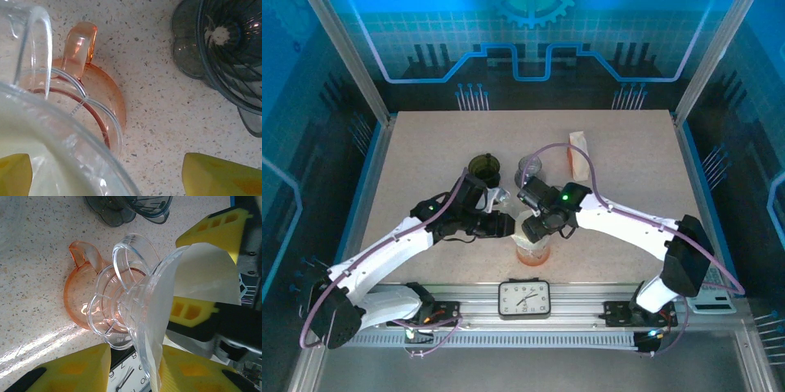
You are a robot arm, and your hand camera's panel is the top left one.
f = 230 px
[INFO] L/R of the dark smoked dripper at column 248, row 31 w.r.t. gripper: Right.
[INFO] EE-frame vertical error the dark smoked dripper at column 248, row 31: Up 2.5cm.
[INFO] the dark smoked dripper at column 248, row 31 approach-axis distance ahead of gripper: 12.1cm.
